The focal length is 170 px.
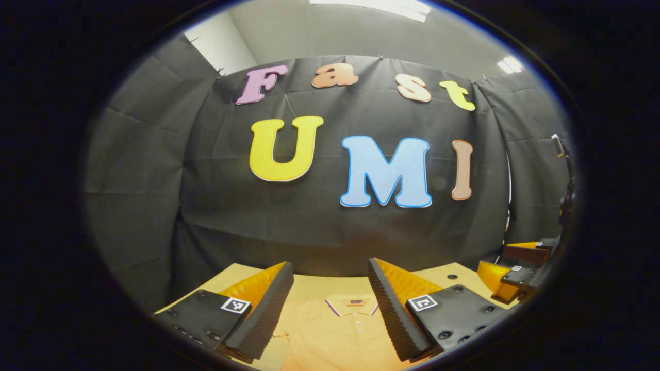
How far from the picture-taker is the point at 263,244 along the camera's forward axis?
2.148 ft

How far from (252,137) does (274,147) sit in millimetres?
137

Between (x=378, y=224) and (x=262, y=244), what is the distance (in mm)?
517

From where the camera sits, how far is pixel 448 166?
65.1 cm

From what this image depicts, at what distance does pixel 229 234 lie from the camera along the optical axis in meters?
0.660

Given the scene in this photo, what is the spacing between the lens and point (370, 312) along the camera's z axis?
38.0cm

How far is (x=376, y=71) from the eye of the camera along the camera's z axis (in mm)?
674

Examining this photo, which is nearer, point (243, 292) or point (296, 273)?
point (243, 292)

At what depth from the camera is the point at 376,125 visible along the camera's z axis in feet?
2.190

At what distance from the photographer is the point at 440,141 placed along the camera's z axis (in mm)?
657

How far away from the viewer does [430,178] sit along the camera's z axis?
0.649m

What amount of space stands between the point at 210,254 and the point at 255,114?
2.893 ft

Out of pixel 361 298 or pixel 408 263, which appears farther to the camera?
pixel 408 263

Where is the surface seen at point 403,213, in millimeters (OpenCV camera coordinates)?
(313, 113, 648)

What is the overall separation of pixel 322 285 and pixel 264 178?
22.26 inches

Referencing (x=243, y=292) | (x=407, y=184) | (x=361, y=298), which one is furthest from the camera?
(x=407, y=184)

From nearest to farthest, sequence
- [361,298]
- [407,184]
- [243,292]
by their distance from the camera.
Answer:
[243,292], [361,298], [407,184]

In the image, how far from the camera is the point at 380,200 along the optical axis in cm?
64.9

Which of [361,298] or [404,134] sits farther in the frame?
[404,134]

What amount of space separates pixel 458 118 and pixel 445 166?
0.397m

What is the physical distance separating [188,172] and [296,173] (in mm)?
655

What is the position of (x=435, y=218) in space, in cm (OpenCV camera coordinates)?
(48.9, 15.4, 64.6)

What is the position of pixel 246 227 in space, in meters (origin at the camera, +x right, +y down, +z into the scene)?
(-0.380, 0.194, 0.659)
